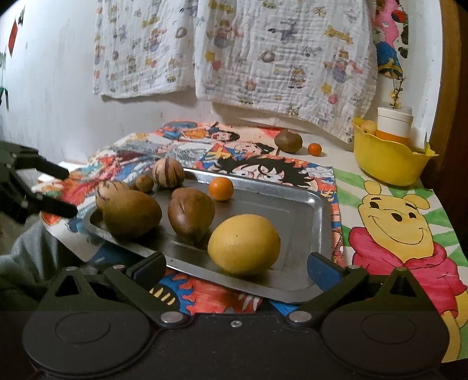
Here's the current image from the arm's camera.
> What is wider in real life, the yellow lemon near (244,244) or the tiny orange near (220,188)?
the yellow lemon
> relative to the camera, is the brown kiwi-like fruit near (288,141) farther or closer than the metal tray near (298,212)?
farther
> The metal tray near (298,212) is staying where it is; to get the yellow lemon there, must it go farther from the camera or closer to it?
farther
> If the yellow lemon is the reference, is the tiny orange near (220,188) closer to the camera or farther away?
farther
